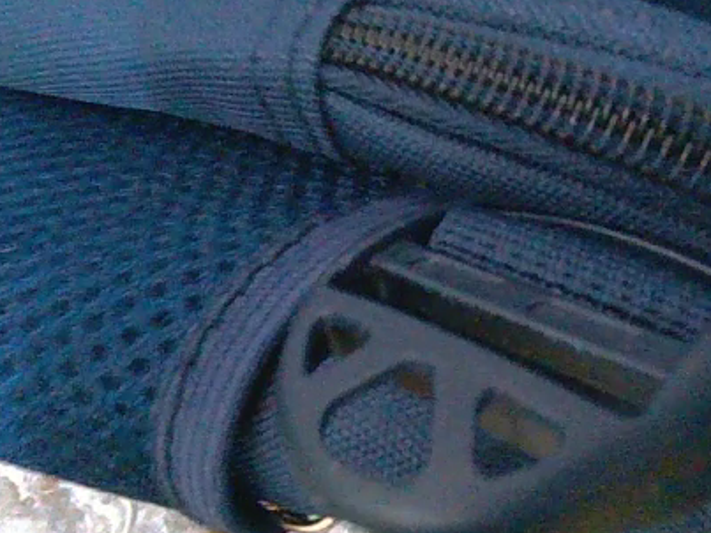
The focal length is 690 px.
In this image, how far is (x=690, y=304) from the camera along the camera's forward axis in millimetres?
59

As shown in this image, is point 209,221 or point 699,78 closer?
point 699,78

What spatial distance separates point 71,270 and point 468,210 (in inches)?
1.80

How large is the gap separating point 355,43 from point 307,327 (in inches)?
1.10

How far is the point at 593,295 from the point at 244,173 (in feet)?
0.13

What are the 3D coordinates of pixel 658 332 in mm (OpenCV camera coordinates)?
(27, 6, 59)

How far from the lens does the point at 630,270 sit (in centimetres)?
6.2

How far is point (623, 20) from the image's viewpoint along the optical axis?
6.0cm

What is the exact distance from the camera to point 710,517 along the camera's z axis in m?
0.06

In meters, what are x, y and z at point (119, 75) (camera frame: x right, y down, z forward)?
(-0.026, -0.021, 0.080)

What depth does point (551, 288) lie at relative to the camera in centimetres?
6.3

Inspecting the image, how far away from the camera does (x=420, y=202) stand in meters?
0.07

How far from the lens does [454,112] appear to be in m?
0.07

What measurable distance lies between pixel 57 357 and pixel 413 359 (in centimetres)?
4.0

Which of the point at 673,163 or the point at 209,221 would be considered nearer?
the point at 673,163

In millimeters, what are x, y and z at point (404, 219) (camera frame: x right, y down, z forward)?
(5, -5, 70)

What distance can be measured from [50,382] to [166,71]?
0.116 ft

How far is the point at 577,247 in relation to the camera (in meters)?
0.06

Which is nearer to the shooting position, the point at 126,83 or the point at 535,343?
the point at 535,343

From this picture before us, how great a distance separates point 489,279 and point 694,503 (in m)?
0.03

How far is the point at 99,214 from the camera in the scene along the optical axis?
0.283ft
